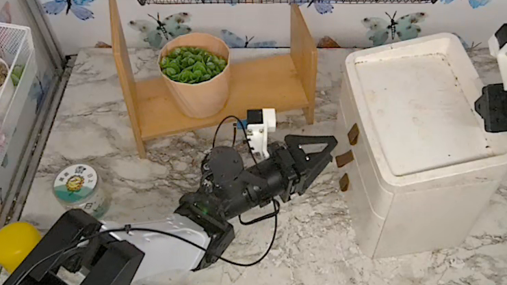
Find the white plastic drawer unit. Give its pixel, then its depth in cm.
(426, 178), 73.1 cm
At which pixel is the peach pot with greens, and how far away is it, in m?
(195, 67), 0.938 m
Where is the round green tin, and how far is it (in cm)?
(74, 184), 92.1 cm
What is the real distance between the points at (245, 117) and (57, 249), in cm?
37.5
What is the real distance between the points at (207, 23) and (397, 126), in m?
0.59
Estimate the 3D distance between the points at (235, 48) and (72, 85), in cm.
39.2
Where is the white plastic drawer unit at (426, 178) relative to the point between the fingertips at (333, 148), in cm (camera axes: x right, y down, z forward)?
12.4, 3.7, -7.4
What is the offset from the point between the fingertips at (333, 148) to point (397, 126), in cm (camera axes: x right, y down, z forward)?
10.1, -3.5, 0.1
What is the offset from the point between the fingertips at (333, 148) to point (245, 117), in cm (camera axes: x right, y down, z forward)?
-13.8, -4.9, 0.5
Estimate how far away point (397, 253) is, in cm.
92.5
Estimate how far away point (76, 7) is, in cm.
116.1
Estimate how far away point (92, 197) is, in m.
0.92
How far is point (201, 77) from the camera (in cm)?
93.2
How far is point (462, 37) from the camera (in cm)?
87.3
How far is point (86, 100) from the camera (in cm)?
116.6
